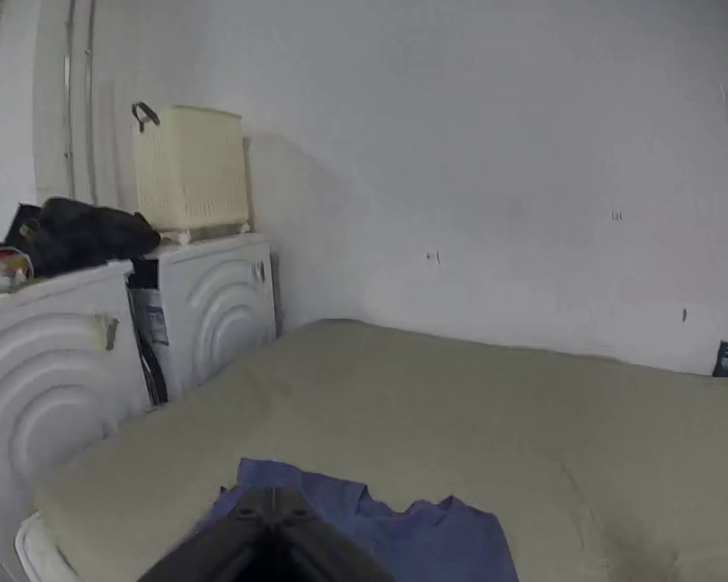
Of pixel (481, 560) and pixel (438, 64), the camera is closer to pixel (481, 560).
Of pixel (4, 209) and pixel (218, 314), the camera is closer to pixel (218, 314).
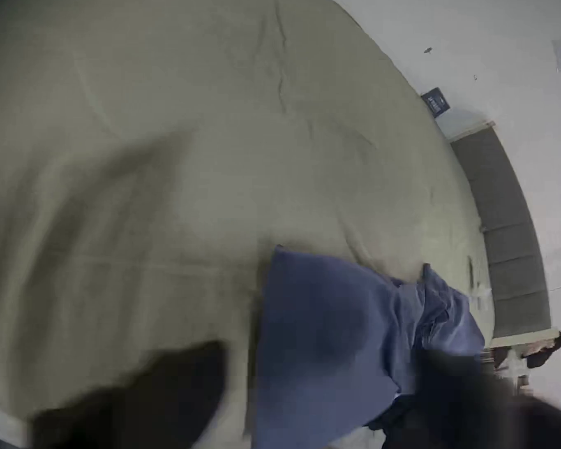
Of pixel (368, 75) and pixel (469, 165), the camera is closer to pixel (368, 75).
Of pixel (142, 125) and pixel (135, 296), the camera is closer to pixel (135, 296).
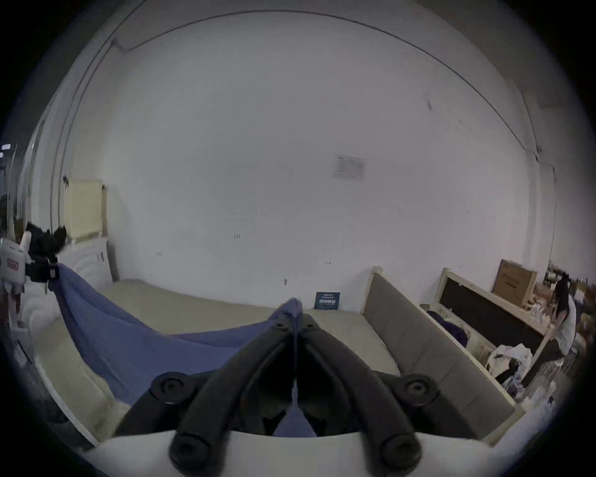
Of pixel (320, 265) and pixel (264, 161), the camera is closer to pixel (264, 161).
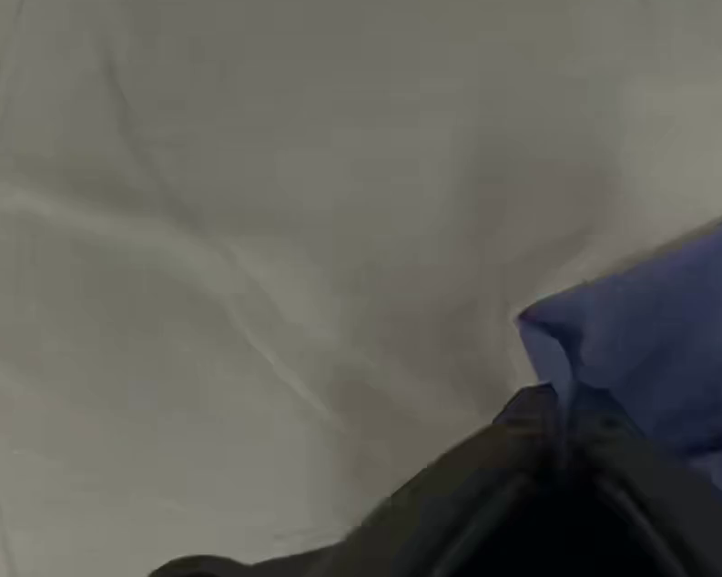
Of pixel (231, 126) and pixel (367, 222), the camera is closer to pixel (367, 222).
